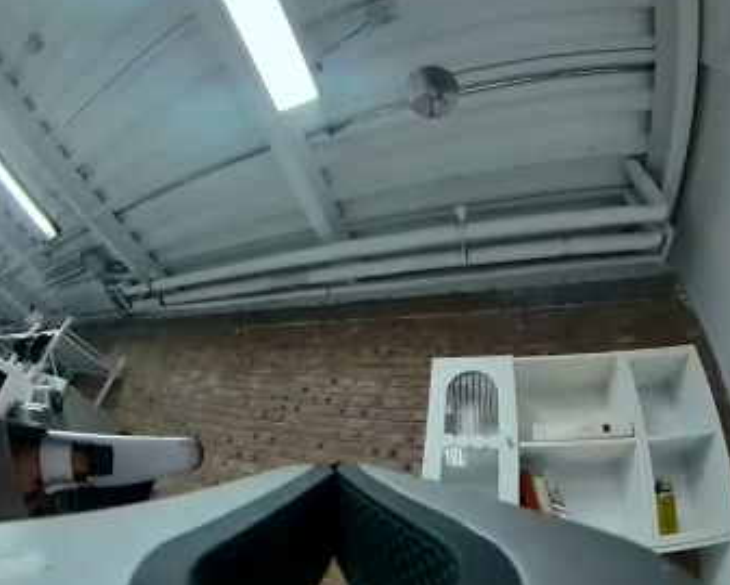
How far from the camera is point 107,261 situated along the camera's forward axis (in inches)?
108.87

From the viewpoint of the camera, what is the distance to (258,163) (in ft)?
6.16

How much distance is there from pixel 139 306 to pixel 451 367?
8.987ft

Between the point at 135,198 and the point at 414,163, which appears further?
the point at 135,198

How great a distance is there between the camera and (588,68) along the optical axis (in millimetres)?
1208

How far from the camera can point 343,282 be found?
6.519 feet

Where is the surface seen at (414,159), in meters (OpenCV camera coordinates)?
(0.276, -0.726, 1.726)

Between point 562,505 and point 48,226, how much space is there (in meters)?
3.57

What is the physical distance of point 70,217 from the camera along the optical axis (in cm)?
218.2

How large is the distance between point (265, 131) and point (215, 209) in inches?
36.28

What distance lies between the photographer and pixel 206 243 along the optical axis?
8.137 feet

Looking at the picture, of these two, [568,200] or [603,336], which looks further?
[568,200]

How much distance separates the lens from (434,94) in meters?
1.07

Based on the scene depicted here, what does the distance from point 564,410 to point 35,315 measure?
15.518ft

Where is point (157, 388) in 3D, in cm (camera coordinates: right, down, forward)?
(-156.5, 72.3, 213.3)

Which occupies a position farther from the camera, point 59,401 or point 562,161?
point 562,161

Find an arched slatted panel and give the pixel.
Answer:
(471,408)

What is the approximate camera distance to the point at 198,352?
7.445 feet
